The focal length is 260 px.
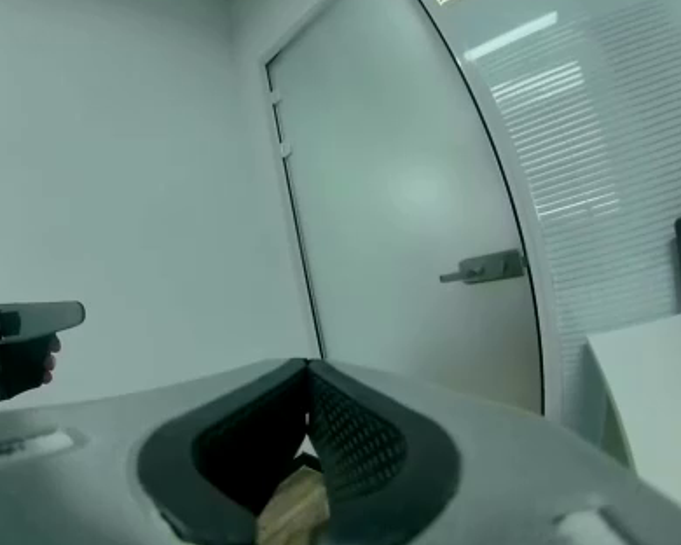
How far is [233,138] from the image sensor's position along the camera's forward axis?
3.967 ft

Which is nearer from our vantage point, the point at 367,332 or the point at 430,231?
the point at 430,231

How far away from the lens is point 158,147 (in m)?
0.90

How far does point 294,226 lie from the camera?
1.18 metres

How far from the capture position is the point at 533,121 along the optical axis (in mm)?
584

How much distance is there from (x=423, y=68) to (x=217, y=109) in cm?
107.4

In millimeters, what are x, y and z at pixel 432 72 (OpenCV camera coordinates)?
(327, -655, 709)

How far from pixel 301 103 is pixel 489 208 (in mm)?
938

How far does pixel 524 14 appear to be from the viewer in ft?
1.60

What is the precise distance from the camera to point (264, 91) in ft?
3.81

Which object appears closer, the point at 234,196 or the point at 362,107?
the point at 362,107

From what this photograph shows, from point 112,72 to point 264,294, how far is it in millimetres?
1304

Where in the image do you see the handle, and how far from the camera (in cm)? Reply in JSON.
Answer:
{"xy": [493, 271], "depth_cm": 64.9}

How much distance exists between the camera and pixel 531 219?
64.8 centimetres

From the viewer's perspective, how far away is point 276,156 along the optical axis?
1.18 meters

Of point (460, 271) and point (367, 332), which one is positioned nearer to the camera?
point (460, 271)

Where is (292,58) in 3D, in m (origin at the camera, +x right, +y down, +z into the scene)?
(-0.228, -1.072, 1.040)

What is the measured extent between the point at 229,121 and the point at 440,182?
115.5cm
